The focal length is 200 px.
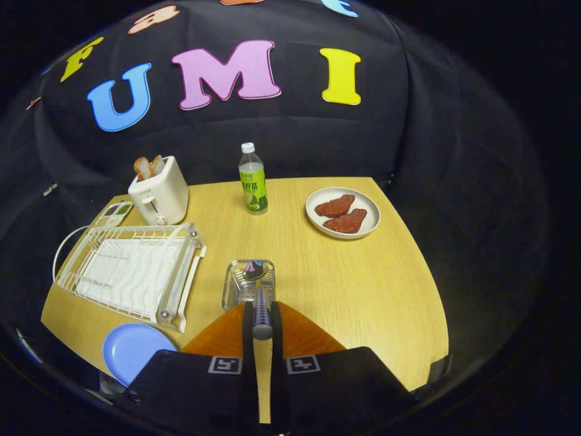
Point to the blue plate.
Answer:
(133, 357)

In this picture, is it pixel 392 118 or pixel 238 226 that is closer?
pixel 238 226

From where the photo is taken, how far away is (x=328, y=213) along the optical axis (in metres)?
0.513

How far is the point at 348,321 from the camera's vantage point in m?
0.296

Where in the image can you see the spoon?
[261,306]

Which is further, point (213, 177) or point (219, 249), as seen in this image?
point (213, 177)

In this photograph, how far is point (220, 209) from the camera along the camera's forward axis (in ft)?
1.833

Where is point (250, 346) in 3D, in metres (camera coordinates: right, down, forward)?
(-0.017, 0.072, 0.076)

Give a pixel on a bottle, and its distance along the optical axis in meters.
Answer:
(253, 179), 0.461 meters

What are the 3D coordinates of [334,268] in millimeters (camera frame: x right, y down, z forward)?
(95, 119, 395)

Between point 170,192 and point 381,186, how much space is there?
919mm

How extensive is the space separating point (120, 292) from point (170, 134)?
0.615 m

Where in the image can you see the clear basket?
(247, 283)

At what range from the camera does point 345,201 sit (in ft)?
1.817

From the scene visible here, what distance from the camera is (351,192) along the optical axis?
0.581 m

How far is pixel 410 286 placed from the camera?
0.343m

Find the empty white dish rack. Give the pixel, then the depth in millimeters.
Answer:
(132, 273), 341 millimeters

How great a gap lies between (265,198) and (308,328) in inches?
17.87

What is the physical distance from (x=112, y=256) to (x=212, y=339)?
538 millimetres

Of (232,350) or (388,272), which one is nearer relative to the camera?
(232,350)

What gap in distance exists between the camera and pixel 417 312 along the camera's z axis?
11.42 inches

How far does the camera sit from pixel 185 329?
26.6 centimetres

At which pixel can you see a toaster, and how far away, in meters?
(160, 193), 0.420 meters
